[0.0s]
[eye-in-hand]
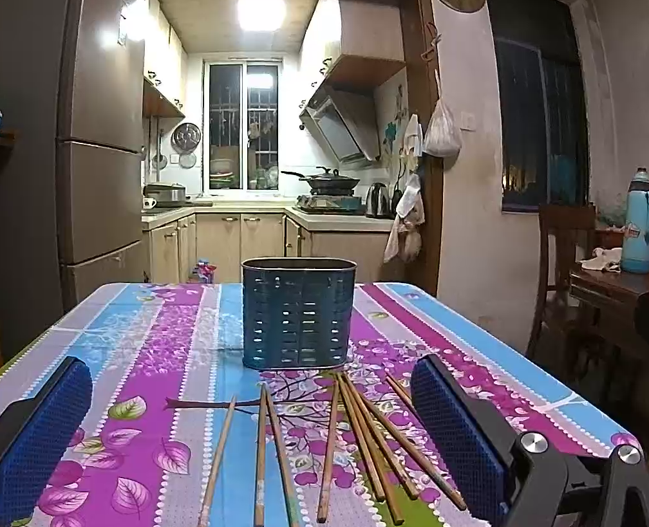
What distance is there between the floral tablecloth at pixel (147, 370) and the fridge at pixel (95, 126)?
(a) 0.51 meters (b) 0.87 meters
b
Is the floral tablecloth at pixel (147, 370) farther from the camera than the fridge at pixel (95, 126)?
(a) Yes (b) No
b
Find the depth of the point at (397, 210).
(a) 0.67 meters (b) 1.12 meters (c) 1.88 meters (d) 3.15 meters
c
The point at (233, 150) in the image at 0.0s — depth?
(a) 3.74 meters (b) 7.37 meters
a
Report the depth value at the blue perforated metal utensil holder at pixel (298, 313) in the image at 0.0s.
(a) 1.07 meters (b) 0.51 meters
b
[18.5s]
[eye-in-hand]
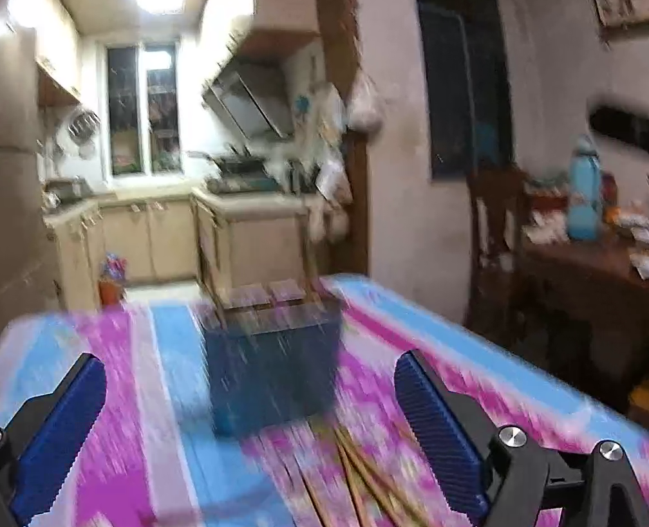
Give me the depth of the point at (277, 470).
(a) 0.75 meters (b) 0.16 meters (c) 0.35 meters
c
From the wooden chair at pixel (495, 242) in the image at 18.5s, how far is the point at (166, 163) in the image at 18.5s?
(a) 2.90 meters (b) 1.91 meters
a
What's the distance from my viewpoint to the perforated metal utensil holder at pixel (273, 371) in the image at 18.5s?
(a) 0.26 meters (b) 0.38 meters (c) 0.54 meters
b
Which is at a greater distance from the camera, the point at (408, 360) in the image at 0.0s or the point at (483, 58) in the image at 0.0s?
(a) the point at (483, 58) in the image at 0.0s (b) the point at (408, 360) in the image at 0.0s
a
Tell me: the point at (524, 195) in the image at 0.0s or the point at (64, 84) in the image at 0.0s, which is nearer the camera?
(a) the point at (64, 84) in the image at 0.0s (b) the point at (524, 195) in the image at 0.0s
a
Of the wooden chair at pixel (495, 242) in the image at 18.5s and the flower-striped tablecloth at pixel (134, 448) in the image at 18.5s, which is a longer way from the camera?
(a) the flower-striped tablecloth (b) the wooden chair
b
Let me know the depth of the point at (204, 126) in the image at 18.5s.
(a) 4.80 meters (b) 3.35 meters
b
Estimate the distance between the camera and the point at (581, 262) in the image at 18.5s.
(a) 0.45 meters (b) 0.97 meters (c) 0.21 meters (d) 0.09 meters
b
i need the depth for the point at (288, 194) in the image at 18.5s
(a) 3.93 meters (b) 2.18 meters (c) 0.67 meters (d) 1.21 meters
b
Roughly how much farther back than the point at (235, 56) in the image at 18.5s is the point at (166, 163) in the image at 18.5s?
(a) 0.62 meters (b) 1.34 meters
b
